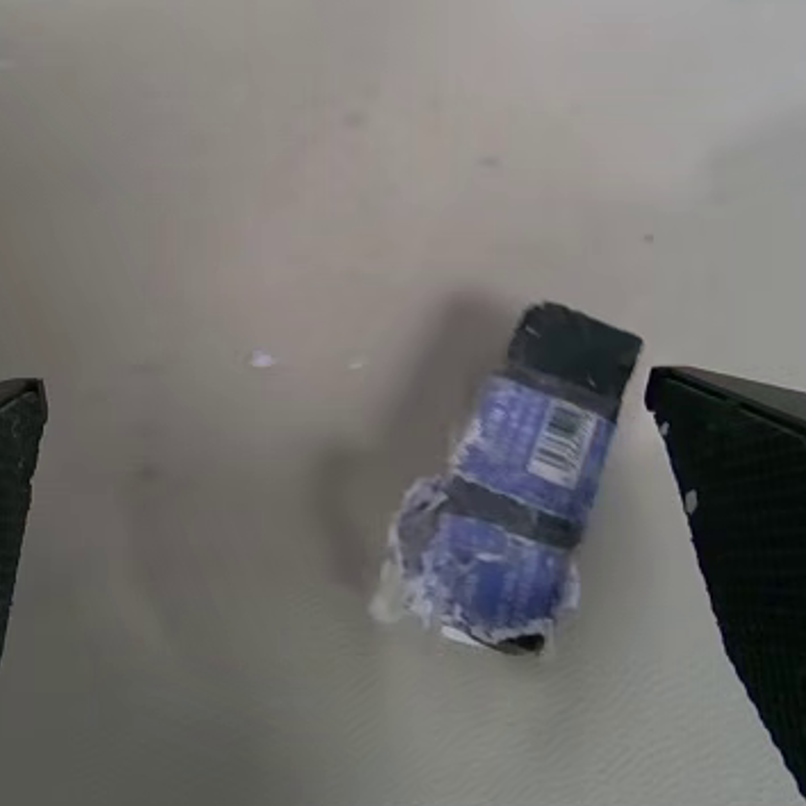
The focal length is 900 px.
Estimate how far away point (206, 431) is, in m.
0.117
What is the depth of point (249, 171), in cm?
13.2
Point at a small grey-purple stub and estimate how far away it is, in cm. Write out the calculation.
Position in the image: (515, 504)
Opposite edges: (464, 639), (550, 304)
Size in the image = sqrt((550 - 464)^2 + (639 - 304)^2) = 346 px
Actual size ≈ 4.2 cm
Distance from the camera = focal length * actual size / size in the image = 900 * 4.2 / 346 = 10.9 cm
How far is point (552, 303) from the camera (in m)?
0.112
